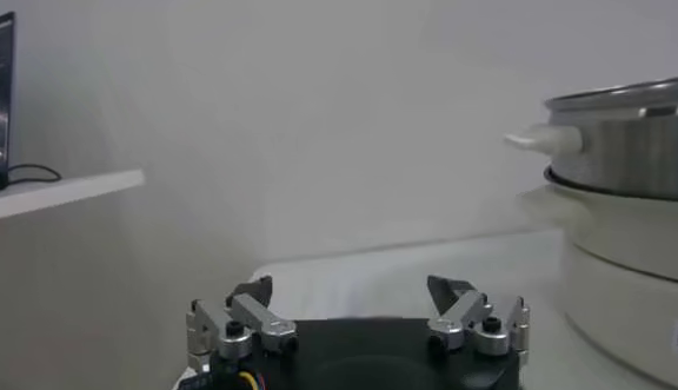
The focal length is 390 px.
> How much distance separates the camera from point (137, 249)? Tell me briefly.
Maybe 72.2 cm.
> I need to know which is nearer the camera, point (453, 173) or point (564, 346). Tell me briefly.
Point (564, 346), it seems.
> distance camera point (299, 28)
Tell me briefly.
About 62.6 cm.
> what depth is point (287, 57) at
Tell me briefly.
63.7 cm, roughly.
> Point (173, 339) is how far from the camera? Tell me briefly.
Roughly 75.4 cm.
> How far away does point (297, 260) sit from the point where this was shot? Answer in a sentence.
It's 69.7 cm away.
